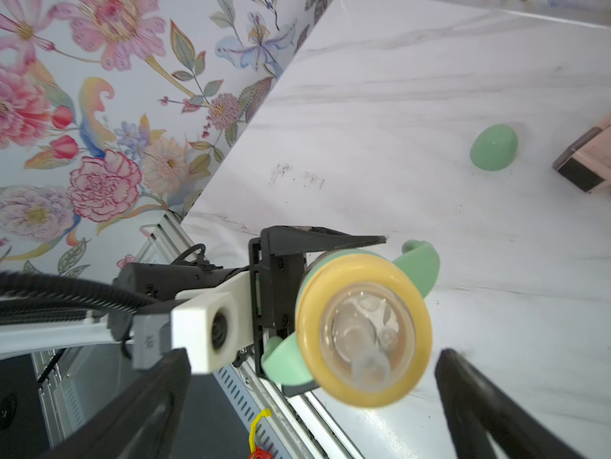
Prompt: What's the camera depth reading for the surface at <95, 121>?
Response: 0.493 metres

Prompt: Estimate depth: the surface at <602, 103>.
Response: 0.356 metres

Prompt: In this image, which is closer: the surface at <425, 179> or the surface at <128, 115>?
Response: the surface at <425, 179>

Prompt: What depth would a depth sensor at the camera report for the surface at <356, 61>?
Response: 0.551 metres

